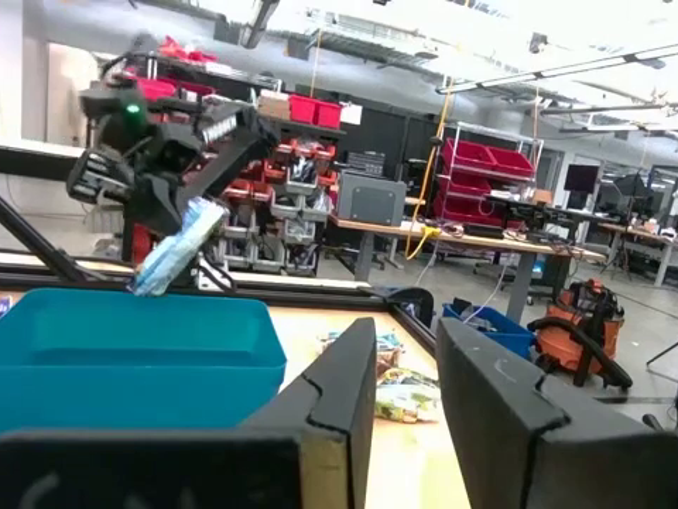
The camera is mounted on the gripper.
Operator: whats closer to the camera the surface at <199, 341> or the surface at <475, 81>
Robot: surface at <199, 341>
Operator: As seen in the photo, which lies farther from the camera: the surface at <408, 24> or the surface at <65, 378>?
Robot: surface at <408, 24>
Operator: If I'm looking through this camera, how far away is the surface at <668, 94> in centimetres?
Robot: 480
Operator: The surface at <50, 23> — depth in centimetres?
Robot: 440
